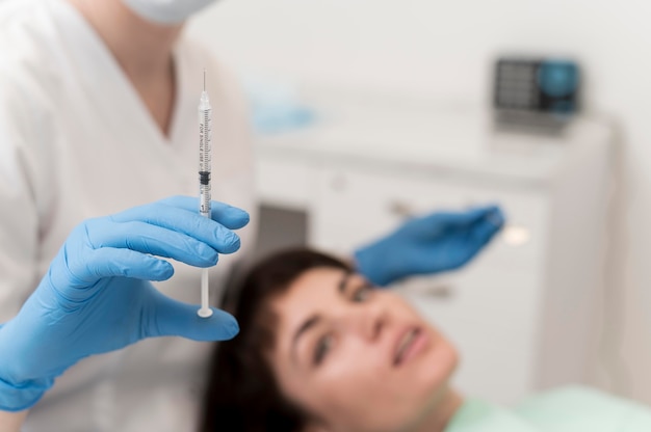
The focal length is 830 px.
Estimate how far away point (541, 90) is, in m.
1.777
